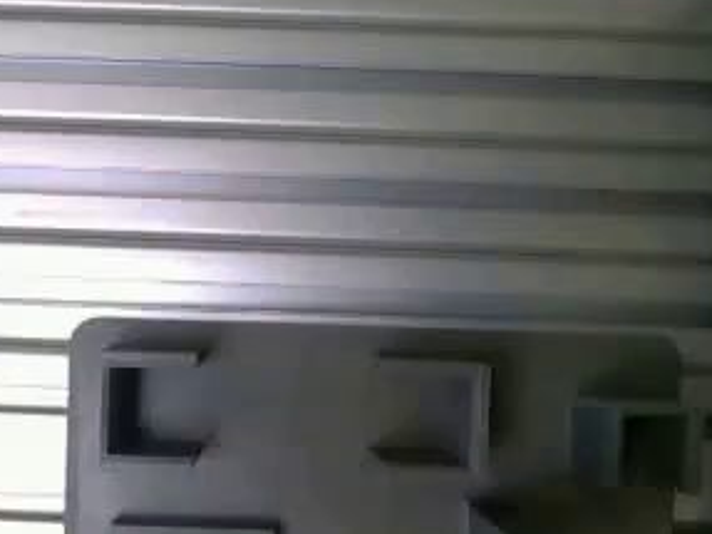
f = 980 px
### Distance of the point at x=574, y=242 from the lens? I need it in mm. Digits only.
367

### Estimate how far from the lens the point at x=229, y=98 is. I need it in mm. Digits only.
354

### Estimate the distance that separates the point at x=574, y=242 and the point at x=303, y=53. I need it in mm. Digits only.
118

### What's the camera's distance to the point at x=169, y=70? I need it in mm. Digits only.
352

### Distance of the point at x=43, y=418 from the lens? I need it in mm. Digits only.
342

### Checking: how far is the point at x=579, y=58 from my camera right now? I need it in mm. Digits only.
368

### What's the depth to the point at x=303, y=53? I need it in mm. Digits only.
358

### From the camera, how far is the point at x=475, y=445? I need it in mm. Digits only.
314

